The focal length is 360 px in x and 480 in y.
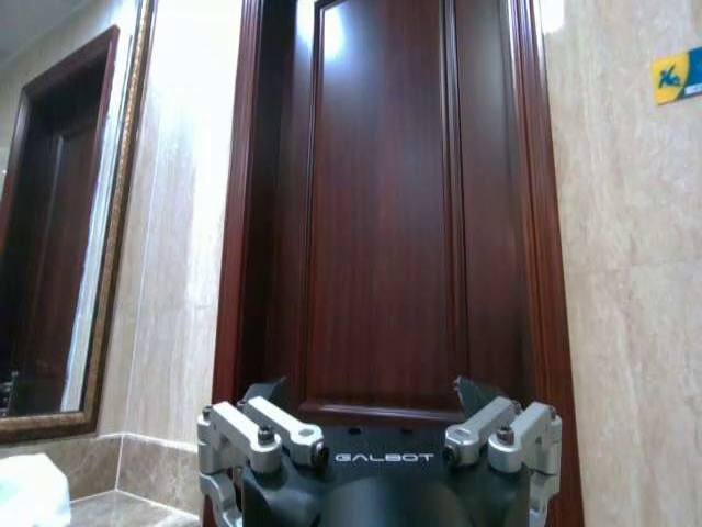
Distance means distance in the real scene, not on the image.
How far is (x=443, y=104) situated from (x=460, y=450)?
2.864 ft

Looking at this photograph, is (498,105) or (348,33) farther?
(348,33)

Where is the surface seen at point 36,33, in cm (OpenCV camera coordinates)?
(-175.2, -96.2, 196.5)

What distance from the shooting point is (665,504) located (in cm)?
51.3

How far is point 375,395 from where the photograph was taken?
2.797ft

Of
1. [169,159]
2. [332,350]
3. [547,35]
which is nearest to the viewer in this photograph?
[547,35]

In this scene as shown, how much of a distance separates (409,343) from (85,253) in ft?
4.166

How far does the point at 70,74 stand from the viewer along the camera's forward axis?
5.448ft

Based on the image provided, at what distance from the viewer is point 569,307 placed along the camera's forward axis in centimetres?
61.3

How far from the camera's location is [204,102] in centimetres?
119.9

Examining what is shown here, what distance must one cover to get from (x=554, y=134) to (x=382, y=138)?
16.82 inches

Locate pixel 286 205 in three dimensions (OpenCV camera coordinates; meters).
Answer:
(-0.206, -0.140, 1.078)

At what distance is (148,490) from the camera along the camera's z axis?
3.207 ft

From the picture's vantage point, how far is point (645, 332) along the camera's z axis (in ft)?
1.830

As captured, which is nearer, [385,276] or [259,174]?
[385,276]

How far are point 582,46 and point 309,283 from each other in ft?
2.392

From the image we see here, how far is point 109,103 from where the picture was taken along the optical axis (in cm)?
144.5

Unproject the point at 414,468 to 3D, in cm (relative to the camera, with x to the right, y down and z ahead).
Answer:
(2.0, 5.2, 12.2)

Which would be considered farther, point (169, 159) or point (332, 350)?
point (169, 159)

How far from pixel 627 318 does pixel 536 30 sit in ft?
1.445

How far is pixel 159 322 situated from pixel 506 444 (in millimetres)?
1188

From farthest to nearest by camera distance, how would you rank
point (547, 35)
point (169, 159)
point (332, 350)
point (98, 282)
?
point (169, 159) → point (98, 282) → point (332, 350) → point (547, 35)

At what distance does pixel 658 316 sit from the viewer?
55.4cm
